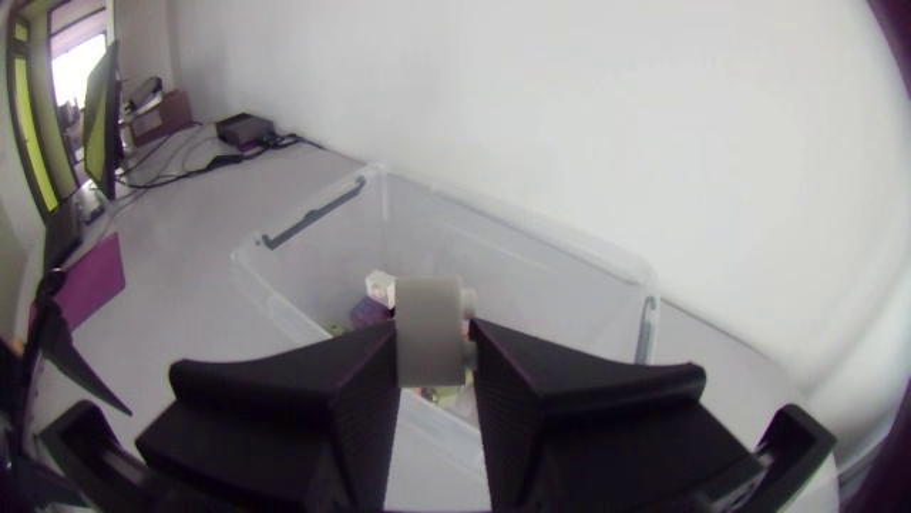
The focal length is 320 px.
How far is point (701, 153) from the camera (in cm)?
31.4
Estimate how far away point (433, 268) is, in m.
0.343
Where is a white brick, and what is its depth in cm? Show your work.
Position in the image: (430, 302)
Endpoints: (434, 277), (434, 385)
Span in pixels = 385 - 277 = 108 px
True span ≈ 3.4 cm
Distance = focal length * true span / span in pixels = 320 * 3.4 / 108 = 10.1 cm
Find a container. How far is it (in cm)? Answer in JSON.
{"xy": [301, 235], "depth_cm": 25.8}
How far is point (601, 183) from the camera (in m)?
0.428
